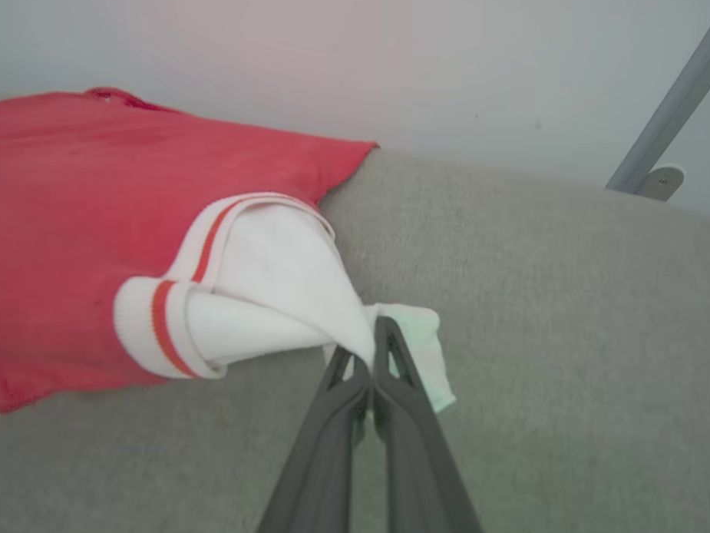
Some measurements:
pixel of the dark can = no dark can in view
depth of the surface at <536, 276> (m) = 0.246
